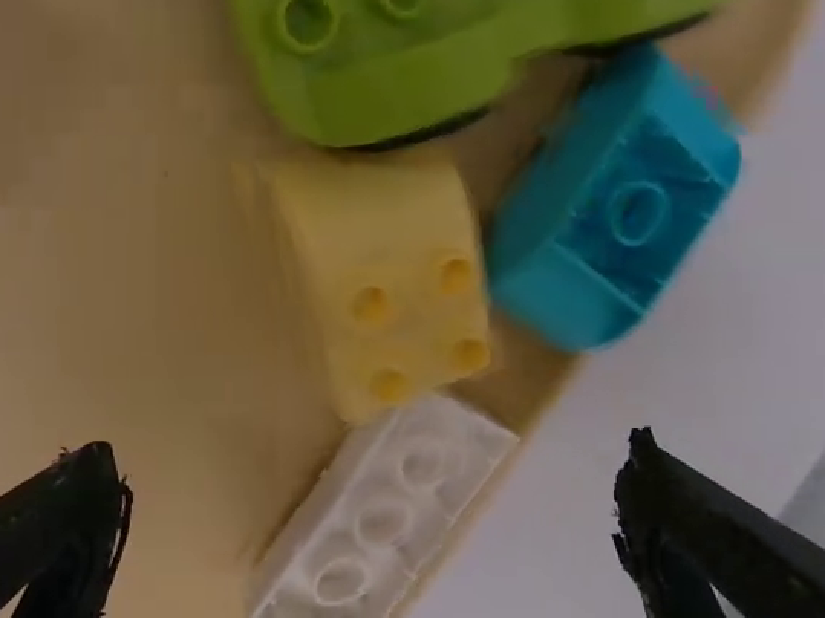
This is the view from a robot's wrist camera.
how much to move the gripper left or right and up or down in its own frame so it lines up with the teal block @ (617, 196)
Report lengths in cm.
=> 5 cm to the right, 3 cm up
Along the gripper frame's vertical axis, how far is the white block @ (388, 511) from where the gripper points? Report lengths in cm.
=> 3 cm down
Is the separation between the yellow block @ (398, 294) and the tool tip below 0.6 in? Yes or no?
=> no
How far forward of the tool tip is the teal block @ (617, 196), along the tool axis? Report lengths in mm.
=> approx. 39 mm
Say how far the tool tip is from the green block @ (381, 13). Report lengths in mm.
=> approx. 72 mm
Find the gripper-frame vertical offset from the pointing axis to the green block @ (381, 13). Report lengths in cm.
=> 7 cm up
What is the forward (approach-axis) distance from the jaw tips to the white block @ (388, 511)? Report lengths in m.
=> approx. 0.02 m
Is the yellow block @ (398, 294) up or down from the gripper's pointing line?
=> up
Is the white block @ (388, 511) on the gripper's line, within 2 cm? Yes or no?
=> no
